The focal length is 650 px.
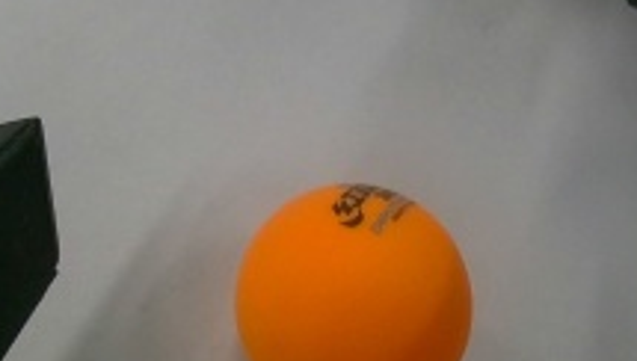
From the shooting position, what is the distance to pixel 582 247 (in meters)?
0.152

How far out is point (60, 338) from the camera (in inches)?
4.67

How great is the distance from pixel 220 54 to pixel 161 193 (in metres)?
0.042

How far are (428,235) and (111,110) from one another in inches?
3.19

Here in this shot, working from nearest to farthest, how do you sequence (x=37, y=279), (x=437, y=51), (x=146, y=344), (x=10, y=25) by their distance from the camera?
(x=37, y=279) < (x=146, y=344) < (x=10, y=25) < (x=437, y=51)

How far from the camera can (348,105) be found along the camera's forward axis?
0.522 ft

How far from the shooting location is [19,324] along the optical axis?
84 millimetres

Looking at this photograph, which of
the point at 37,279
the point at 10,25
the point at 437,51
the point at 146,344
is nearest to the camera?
the point at 37,279

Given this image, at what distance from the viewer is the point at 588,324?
143 mm

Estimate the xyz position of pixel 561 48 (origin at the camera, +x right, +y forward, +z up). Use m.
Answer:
(0.070, 0.185, 0.038)

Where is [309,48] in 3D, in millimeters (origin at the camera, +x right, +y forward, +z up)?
(-2, 166, 34)

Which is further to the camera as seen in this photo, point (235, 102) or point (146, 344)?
point (235, 102)

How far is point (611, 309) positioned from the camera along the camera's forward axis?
0.146 metres

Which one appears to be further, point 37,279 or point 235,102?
point 235,102

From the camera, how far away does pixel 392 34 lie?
0.175 metres

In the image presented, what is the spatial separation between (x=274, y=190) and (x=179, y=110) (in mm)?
30

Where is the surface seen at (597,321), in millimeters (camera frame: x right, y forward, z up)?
(60, 143, -30)

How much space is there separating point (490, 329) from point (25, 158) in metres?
0.098

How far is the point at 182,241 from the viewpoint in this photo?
13.3 cm

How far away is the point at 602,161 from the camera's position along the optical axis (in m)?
0.167

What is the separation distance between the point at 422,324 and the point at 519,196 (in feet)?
0.229

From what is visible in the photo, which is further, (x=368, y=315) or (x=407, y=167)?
(x=407, y=167)

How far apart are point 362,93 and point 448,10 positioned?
1.71 inches
